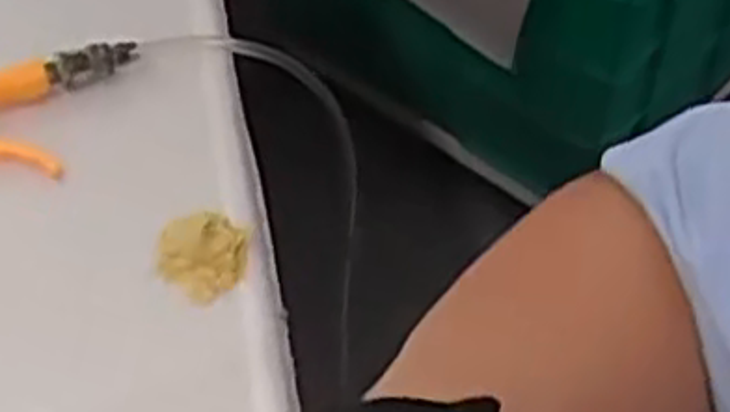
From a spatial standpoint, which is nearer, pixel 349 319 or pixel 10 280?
pixel 10 280

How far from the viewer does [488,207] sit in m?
1.697

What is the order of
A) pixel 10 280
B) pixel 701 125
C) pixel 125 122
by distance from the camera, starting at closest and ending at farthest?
pixel 701 125, pixel 10 280, pixel 125 122

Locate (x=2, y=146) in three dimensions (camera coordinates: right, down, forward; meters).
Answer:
(-0.216, -0.036, 0.760)

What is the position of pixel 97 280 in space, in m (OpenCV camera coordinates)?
(-0.148, 0.041, 0.708)

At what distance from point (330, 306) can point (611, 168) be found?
21.89 inches

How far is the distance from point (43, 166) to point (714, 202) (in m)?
0.527

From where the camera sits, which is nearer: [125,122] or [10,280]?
[10,280]

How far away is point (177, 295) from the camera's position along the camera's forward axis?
70.1 centimetres

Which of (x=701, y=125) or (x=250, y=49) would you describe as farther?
(x=250, y=49)

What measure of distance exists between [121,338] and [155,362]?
0.075 feet

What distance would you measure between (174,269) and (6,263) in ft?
0.297

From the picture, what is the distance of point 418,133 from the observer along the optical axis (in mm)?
1809

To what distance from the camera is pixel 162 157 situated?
763 millimetres

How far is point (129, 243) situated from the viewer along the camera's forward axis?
73.2 centimetres

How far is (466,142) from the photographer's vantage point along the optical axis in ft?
5.838

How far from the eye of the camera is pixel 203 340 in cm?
69.2

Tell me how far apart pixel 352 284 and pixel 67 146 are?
22.7cm

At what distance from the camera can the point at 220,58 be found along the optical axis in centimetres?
81.6

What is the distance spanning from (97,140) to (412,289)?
25.8 centimetres

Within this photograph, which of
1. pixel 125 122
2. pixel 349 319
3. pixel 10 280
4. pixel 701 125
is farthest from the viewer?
pixel 349 319

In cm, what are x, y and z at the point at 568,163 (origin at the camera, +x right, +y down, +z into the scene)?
(28.7, -6.0, 176.2)

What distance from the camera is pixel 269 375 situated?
0.687m
